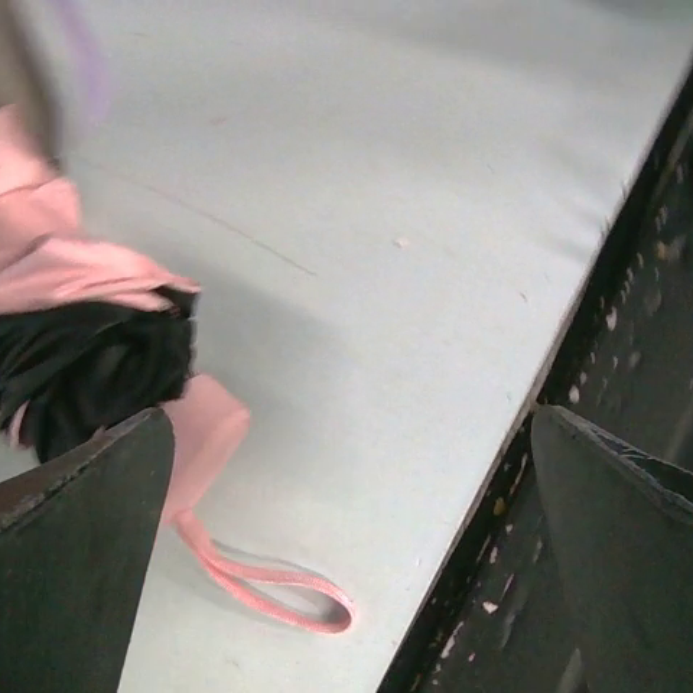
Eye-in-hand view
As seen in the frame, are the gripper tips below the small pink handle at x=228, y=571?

no

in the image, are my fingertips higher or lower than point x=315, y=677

higher

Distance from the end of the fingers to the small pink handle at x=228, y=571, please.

12.1 cm

